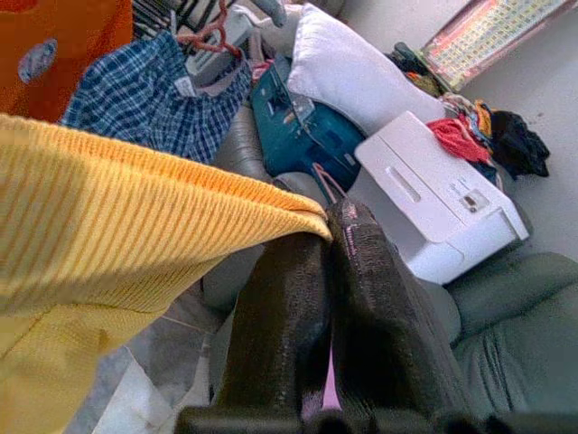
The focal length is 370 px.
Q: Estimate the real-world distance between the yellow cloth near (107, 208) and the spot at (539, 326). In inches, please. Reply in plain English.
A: I get 44.1 inches.
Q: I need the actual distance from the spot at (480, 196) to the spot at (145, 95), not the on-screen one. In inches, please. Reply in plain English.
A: The distance is about 29.3 inches.
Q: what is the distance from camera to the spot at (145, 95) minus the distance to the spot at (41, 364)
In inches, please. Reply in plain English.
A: Estimated 15.8 inches.
